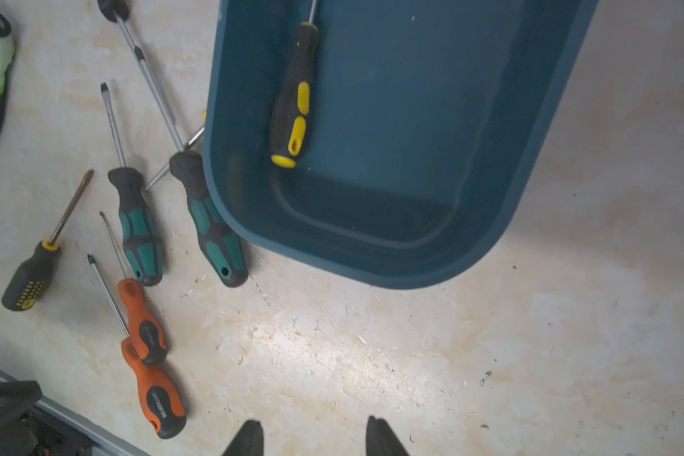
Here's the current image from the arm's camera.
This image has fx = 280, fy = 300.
> Measure the gap from the fingertips to the orange-handled screwdriver at (158, 395). (Unit: inches) Digits only.
9.0
> Can you see if the black-and-green-handled screwdriver at (139, 227) is left of the fingertips? (Y/N)
Y
> In the wrist camera, up or down from the end effector centerline, how far is the black-and-green-handled screwdriver at (139, 227) in inches? Digits only. Use signs: + is up.
0.2
> What's the along-axis gap between the gripper tips and the black-and-green-handled screwdriver at (139, 227) in inches? Digits only.
6.7
